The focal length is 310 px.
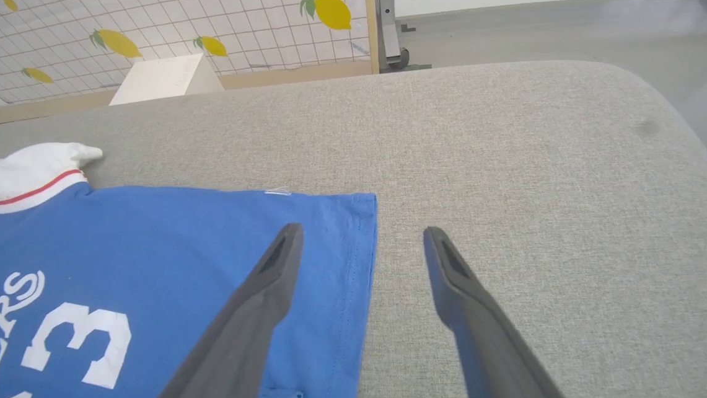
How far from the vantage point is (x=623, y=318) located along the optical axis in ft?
0.637

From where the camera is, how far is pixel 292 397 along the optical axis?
184 mm

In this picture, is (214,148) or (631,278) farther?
(214,148)

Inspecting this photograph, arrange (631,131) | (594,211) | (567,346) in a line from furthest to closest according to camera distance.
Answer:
(631,131) > (594,211) > (567,346)

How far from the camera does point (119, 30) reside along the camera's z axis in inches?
30.93

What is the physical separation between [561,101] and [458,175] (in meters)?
0.145

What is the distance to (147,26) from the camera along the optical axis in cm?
77.9

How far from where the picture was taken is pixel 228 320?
6.8 cm

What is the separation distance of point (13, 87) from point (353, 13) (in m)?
1.130

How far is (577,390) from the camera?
0.581 ft

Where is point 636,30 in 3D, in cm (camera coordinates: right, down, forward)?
(81.9, -48.8, 85.5)

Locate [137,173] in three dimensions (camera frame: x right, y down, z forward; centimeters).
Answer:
(-22.5, -2.6, 31.4)

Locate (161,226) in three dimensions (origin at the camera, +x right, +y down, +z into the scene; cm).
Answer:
(-17.0, 2.5, 26.7)

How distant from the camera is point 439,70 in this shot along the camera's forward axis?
37.0 centimetres

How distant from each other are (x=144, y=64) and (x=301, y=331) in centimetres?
98.7

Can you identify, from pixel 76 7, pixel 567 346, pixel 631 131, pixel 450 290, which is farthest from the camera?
pixel 76 7

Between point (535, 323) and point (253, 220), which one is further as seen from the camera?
point (253, 220)

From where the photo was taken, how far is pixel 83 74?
2.955 feet

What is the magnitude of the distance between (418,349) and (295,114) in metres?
0.261

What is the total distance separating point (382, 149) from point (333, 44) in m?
0.649

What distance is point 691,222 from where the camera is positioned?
0.733 feet

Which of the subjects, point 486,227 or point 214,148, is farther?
point 214,148

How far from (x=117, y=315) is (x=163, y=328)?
44 millimetres
